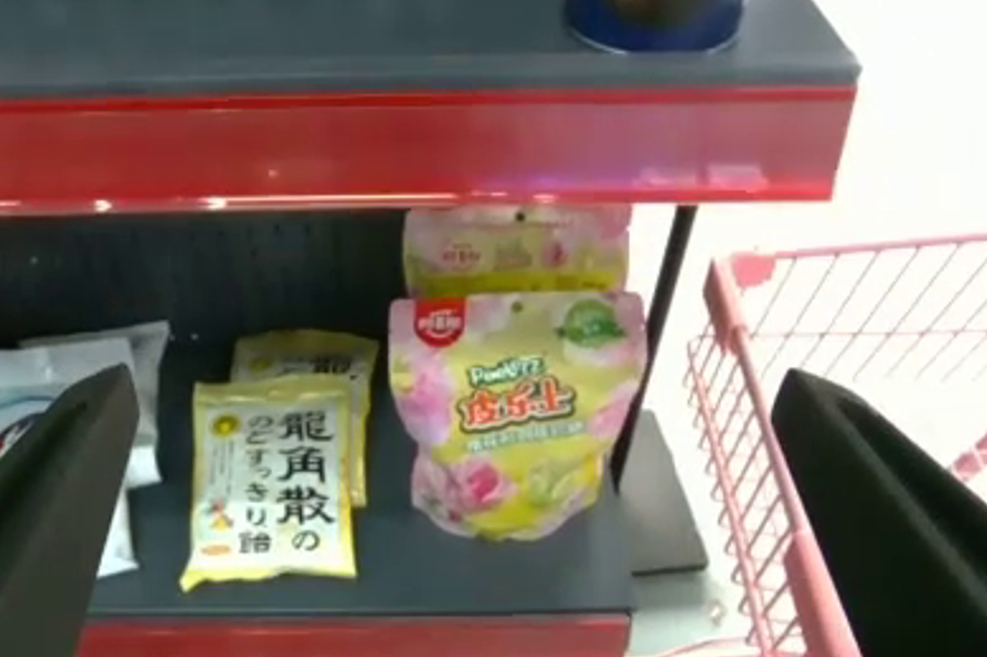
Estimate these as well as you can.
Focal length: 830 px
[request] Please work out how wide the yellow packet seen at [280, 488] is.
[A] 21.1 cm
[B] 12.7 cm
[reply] B
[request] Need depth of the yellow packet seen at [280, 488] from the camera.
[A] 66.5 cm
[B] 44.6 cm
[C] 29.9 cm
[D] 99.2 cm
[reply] A
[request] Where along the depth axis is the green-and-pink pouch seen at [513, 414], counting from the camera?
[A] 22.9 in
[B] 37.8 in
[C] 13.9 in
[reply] A
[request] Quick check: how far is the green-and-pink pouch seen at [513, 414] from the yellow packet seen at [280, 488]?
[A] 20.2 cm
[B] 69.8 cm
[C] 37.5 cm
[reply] A
